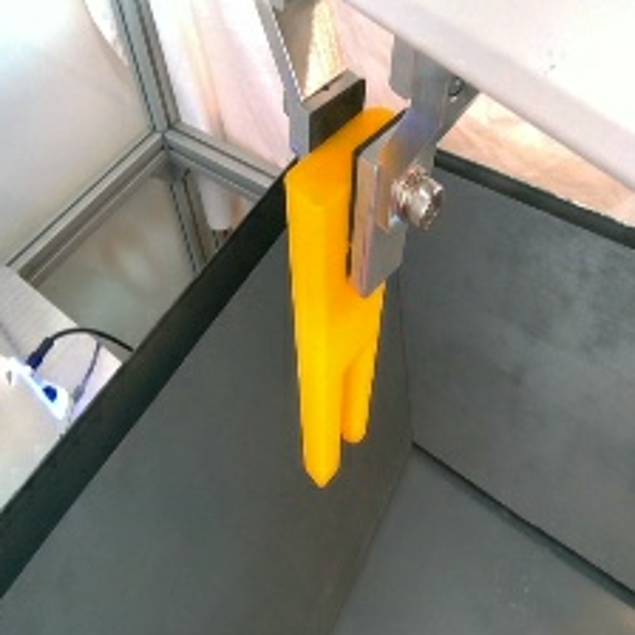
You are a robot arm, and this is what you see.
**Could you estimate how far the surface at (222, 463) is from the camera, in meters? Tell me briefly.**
The depth of the surface at (222, 463) is 0.323 m.

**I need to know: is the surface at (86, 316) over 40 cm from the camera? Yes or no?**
Yes

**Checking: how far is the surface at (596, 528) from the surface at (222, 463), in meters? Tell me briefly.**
The distance of the surface at (596, 528) from the surface at (222, 463) is about 0.319 m.

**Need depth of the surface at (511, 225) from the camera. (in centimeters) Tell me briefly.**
The surface at (511, 225) has a depth from the camera of 40.8 cm.

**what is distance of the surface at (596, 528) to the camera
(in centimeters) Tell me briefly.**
The z-distance from the camera to the surface at (596, 528) is 37.3 cm.

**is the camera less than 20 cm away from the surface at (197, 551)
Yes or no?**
No

